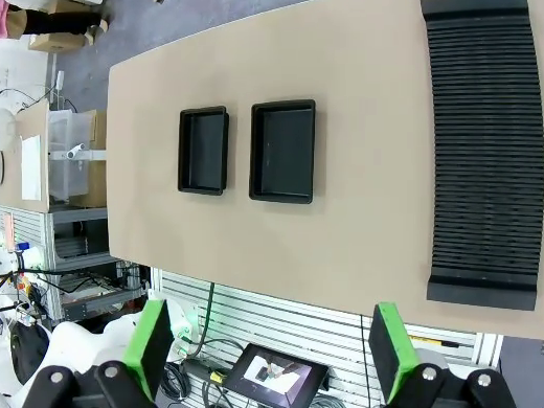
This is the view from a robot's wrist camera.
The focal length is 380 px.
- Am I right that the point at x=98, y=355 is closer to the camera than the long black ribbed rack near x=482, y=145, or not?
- Nope
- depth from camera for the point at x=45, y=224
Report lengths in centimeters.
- The point at x=45, y=224 sits about 172.5 cm away.
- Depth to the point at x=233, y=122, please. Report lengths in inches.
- 31.1 in, roughly.
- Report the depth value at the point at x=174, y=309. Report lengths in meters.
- 1.120 m, roughly.
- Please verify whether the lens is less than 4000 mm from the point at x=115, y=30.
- Yep
